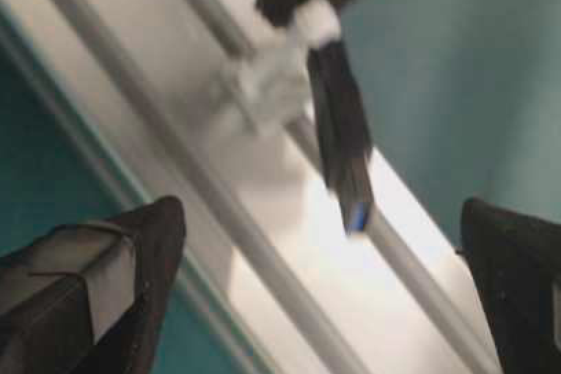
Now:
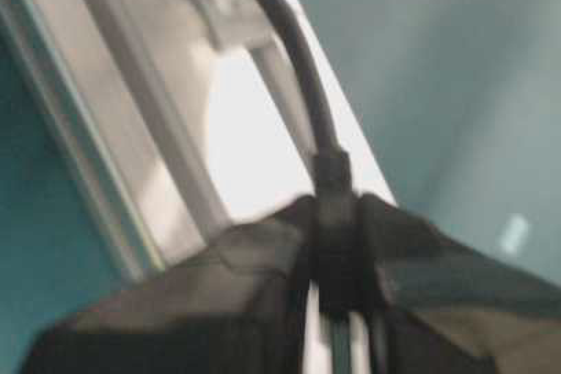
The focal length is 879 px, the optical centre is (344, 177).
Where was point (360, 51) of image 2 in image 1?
[400, 97]
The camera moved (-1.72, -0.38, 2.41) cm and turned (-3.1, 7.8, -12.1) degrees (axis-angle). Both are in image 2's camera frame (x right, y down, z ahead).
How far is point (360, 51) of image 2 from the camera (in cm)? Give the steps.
In image 1: (400, 97)
Lens distortion: small
Corrected for the turn = (400, 97) rotated by (3.1, -7.8, 12.1) degrees = (302, 50)
Shift in x = 302 - 360 = -58 px
Pixels from centre = 302 - 344 = -42 px
Depth = (focal length × move right - pixels from centre × move ahead) / shift = (879 × (-1.72) - (-42) × 2.41) / (-58) = (-1511.88 - (-101.22)) / (-58) = -1410.66 / (-58) = 24.3 cm
